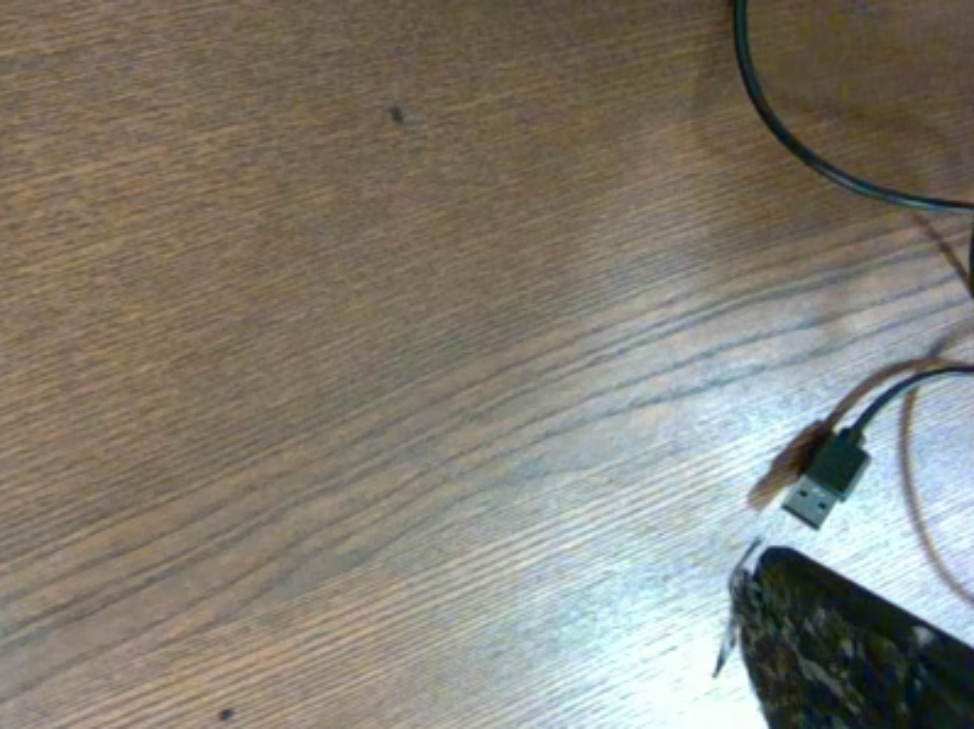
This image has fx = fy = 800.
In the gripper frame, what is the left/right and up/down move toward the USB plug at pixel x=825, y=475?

5 in right, 3 in down.

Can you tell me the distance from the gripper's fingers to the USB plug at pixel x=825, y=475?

8 in.

